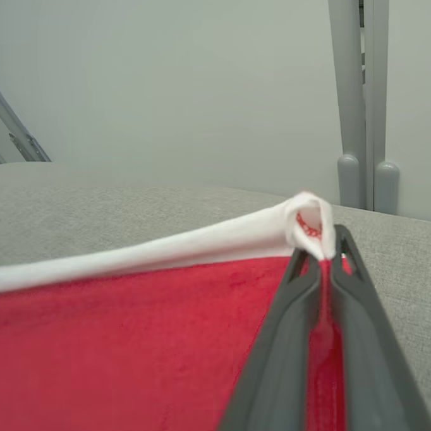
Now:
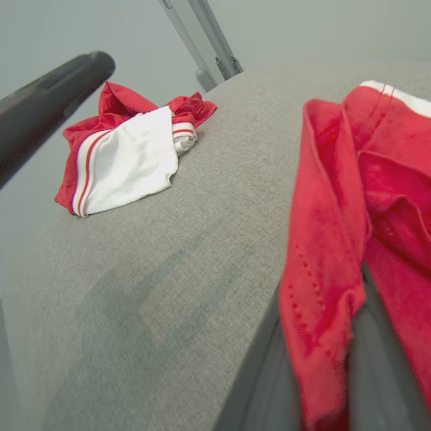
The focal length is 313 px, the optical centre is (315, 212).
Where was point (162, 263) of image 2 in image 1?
out of view
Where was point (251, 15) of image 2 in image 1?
[42, 94]
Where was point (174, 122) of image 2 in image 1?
out of view
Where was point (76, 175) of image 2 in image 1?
out of view
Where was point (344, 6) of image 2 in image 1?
[131, 96]
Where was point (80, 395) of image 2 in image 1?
out of view
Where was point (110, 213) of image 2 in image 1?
out of view
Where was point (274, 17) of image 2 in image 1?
[66, 99]
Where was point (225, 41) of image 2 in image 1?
[19, 117]
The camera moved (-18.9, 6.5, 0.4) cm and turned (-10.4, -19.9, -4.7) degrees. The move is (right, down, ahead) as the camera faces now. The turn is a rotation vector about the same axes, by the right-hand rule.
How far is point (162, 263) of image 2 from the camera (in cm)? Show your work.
Same point in image 1: out of view, so can't triangulate
Depth by eye: about 24.2 cm
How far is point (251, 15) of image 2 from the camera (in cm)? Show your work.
Same point in image 1: (42, 94)
Lens distortion: too large to triangulate
Depth by eye: about 87.3 cm
